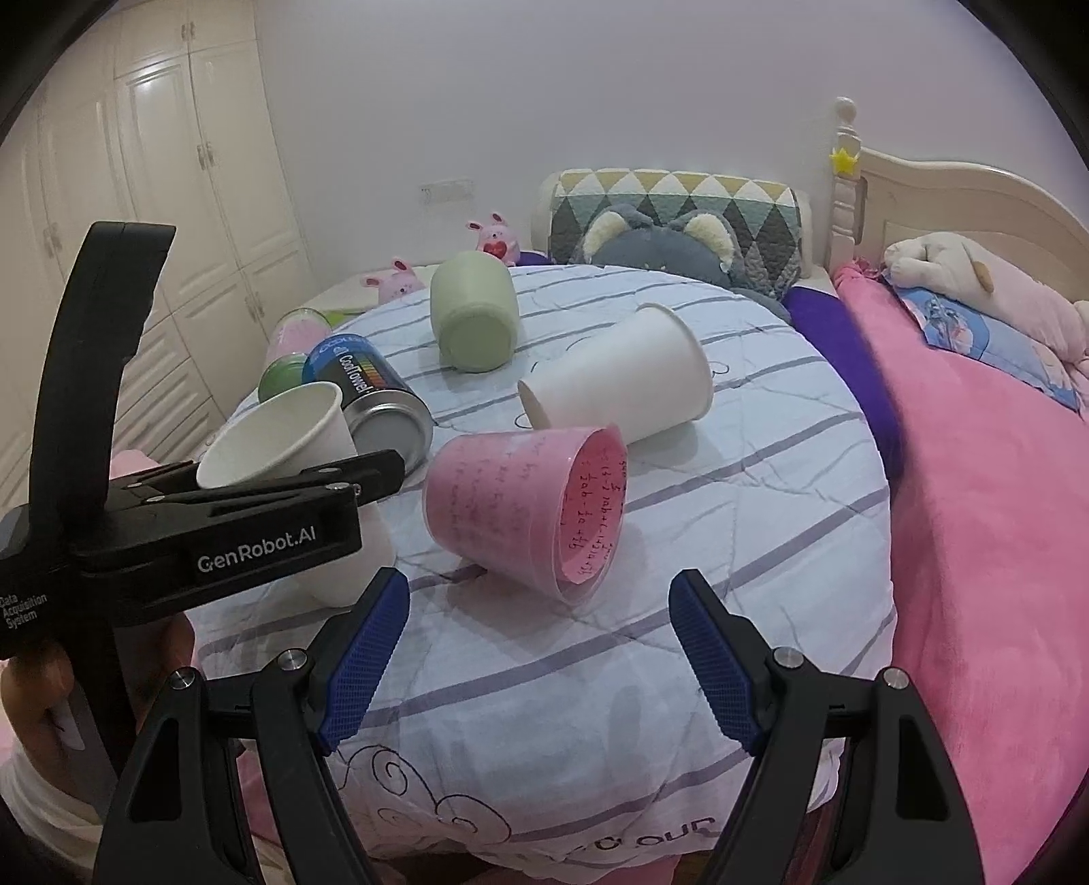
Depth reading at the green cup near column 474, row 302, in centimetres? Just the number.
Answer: 28.6
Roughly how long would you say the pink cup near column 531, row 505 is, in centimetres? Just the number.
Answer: 8.6
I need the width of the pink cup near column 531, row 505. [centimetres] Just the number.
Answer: 5.6
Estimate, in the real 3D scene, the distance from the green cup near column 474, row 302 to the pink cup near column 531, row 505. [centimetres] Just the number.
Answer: 20.1
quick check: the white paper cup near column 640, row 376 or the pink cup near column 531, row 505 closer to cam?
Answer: pink cup
